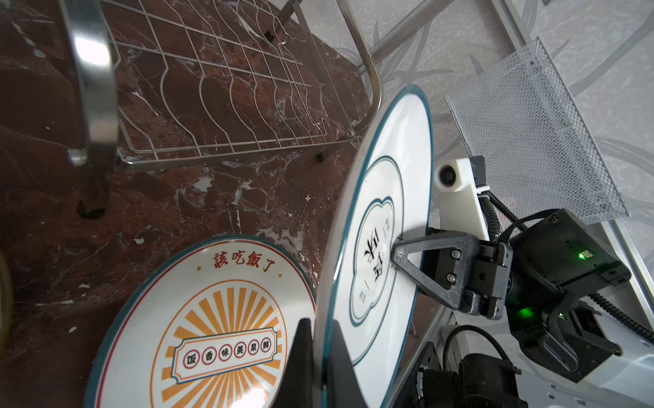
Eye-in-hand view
how much sideways and how much vertical for the gripper to target the white orange-sunburst plate at (x=198, y=339)
Answer in a sentence.
Getting the TCP in line with the white orange-sunburst plate at (x=198, y=339) takes 10.8 cm left and 9.9 cm down.

Along the approach vector, what's the offset from the TCP to the white orange-sunburst plate at (x=198, y=339)? Answer in a sentence.
To be level with the white orange-sunburst plate at (x=198, y=339), the gripper must still advance 6.8 cm.

